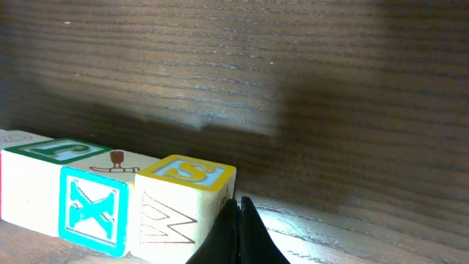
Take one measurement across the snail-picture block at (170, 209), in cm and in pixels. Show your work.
Real size ≈ 2.9 cm
Opposite edges: (134, 204), (215, 216)
Size in the image = √((215 − 134)² + (216 − 204)²) = 82 px
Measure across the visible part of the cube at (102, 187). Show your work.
Real size ≈ 4.0 cm
Opposite edges: (83, 245), (115, 150)
Size in the image = √((115 − 83)² + (245 − 150)²) = 100 px
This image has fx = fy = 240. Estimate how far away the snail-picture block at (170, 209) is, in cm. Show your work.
Depth = focal length × real size / size in the image = 240 × 2.9 / 82 = 8.5 cm
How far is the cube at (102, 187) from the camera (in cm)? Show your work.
Depth = focal length × real size / size in the image = 240 × 4.0 / 100 = 9.6 cm
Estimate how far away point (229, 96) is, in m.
0.10
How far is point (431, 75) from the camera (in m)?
0.08
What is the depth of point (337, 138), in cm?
9.5
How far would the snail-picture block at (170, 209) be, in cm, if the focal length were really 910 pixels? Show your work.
Depth = focal length × real size / size in the image = 910 × 2.9 / 82 = 32.2 cm
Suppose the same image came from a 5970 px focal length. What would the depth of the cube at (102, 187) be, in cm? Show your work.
Depth = focal length × real size / size in the image = 5970 × 4.0 / 100 = 238.8 cm
